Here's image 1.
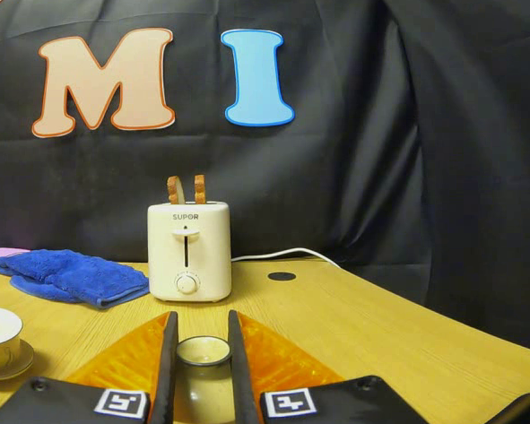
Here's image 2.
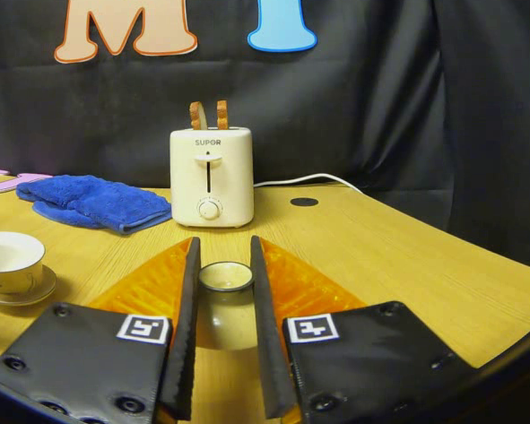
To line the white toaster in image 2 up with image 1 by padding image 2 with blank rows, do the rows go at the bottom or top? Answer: top
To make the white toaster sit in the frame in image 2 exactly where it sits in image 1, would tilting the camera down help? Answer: no
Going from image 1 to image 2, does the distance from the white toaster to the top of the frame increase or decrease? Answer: decrease
